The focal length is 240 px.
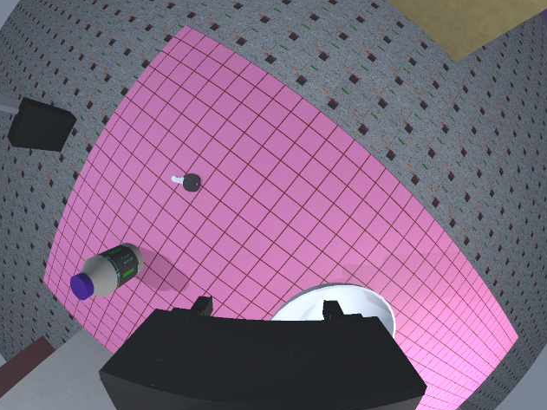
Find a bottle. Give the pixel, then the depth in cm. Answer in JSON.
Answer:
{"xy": [107, 271], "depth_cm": 23.1}

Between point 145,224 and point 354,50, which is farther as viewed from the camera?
point 354,50

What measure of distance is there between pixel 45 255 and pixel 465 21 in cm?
325.5

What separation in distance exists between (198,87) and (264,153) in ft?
0.45

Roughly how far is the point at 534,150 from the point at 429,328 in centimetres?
231.1

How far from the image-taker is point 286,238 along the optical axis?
1.031ft

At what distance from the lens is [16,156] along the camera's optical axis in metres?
1.14

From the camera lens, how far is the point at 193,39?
0.29 metres

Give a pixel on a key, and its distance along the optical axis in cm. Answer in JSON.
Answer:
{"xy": [189, 182], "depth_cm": 30.3}

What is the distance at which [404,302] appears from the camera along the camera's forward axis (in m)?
0.33

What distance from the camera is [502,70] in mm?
1108

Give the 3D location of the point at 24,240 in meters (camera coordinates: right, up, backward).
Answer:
(-2.082, -0.296, -1.208)

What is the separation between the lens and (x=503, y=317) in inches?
13.30

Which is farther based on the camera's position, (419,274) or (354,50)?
(354,50)

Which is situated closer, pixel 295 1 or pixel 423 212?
pixel 423 212

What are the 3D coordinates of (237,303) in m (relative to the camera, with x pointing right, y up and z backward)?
(-0.053, -0.142, -0.323)

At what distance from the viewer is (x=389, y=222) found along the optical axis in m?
0.31

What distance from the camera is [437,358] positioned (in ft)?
1.12

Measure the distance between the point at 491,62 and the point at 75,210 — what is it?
99.00 inches
